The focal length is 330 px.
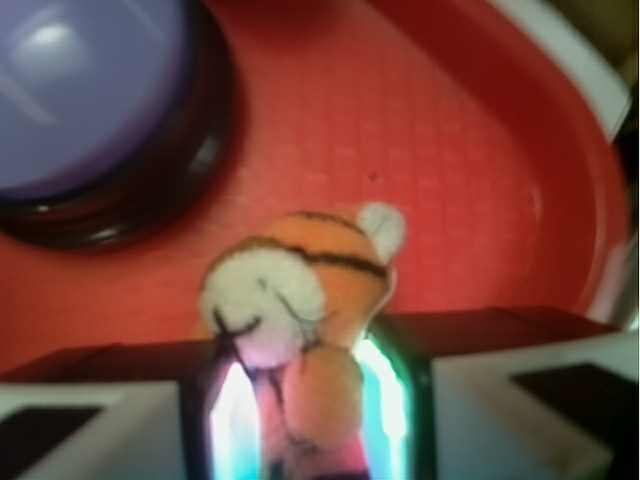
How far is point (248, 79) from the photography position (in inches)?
3.86

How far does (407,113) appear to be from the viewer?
98 millimetres

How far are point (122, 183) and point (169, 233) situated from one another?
2.2 cm

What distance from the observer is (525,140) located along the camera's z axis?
0.310 feet

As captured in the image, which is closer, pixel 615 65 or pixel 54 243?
pixel 54 243

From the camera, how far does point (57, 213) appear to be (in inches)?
2.86

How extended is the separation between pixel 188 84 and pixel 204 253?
4.3 cm

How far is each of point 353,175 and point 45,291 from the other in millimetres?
93

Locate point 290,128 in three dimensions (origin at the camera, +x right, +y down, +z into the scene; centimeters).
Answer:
(-0.4, -3.4, 9.6)

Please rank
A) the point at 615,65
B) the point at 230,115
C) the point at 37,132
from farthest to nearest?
the point at 615,65, the point at 230,115, the point at 37,132

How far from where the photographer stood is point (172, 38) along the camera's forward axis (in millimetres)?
64

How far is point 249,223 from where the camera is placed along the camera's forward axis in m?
0.092

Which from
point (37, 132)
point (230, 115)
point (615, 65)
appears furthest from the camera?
point (615, 65)

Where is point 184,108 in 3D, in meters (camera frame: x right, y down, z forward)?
(-0.026, -0.030, 0.072)

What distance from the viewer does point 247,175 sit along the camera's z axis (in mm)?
94

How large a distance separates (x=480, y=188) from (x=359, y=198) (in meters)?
0.037

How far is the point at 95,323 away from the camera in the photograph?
8.7 cm

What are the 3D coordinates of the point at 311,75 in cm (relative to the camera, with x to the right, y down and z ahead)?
(0.2, -5.2, 9.9)

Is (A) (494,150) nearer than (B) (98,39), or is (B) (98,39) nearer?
(B) (98,39)

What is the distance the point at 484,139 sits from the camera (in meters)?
0.098

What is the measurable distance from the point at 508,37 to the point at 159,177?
0.100m

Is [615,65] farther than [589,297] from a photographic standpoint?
Yes
